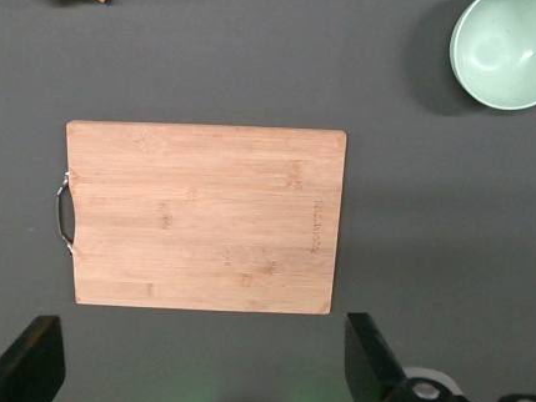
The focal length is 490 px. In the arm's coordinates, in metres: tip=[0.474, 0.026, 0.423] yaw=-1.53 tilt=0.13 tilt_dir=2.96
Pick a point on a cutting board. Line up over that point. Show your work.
Cutting board: at (198, 216)
Going straight down, the gripper lands at: (237, 140)
Error right in the image ≈ -0.051 m
Error up in the image ≈ -0.095 m
Image right, in the arm's axes = (cos(yaw), sin(yaw)) = (cos(-1.53), sin(-1.53)) = (0.041, -0.999)
Image up, in the arm's axes = (-sin(yaw), cos(yaw)) = (0.999, 0.041)
Move = error right * image right + error up * image up = -0.051 * (0.041, -0.999) + (-0.095) * (0.999, 0.041) = (-0.097, 0.047) m
Goal = tip + move = (0.474, 0.026) + (-0.097, 0.047) = (0.377, 0.073) m
Distance to move = sqrt((-0.097)^2 + 0.047^2) = 0.108 m
Lined up to begin with (within 0.02 m)? 0.108 >= 0.02, so no
